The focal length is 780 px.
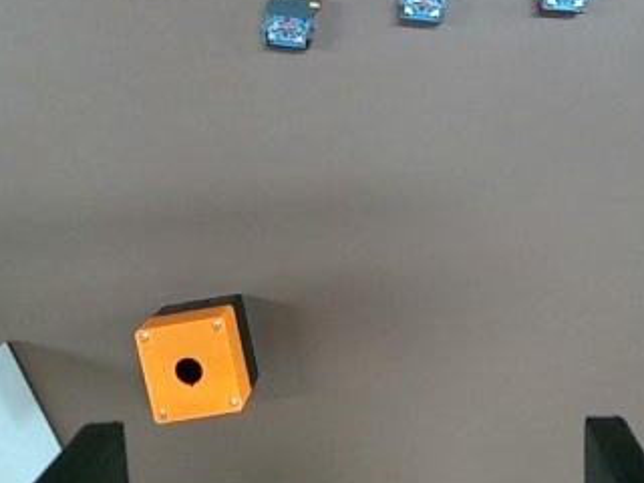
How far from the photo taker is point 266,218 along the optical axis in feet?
2.177

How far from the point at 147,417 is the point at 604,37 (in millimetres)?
505

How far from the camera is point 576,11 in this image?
0.568m

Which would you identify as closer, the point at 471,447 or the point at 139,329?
the point at 139,329

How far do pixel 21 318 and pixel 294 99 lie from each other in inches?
12.04

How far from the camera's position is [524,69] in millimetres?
606

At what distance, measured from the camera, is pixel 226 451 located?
71.7 centimetres

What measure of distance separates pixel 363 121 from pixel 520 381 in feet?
0.848

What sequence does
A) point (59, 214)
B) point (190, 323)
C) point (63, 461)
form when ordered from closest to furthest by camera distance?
point (63, 461), point (190, 323), point (59, 214)

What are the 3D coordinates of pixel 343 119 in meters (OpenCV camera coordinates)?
(0.018, -0.100, 0.636)

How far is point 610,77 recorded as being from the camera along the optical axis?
598 millimetres

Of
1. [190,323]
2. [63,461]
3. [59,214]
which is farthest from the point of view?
[59,214]

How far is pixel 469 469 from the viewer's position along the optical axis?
2.272ft

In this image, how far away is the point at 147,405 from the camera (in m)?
0.716

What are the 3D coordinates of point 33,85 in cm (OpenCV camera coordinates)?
(-23.8, -13.1, 66.3)

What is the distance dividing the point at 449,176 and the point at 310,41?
15.8cm

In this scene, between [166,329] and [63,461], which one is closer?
[63,461]

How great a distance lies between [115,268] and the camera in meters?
0.691

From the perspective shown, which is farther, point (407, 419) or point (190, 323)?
point (407, 419)

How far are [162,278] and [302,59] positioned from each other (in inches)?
8.74

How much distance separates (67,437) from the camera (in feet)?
2.400

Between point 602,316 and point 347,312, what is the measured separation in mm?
216

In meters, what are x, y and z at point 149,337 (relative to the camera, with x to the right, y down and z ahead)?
(-0.131, 0.072, 0.633)
